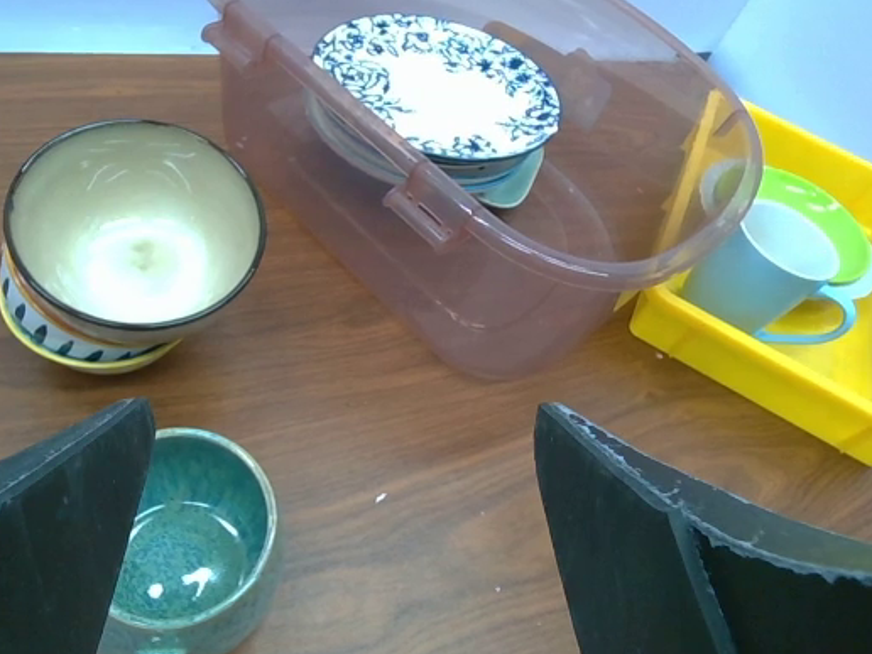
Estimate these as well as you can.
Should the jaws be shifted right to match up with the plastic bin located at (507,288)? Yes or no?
yes

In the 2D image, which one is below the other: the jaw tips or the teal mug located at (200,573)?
the teal mug located at (200,573)

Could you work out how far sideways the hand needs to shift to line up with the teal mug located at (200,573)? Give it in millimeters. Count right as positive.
-87

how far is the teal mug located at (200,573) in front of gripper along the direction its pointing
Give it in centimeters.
4.9

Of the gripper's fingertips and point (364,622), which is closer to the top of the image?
the gripper's fingertips

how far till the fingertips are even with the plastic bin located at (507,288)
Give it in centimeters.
18.1

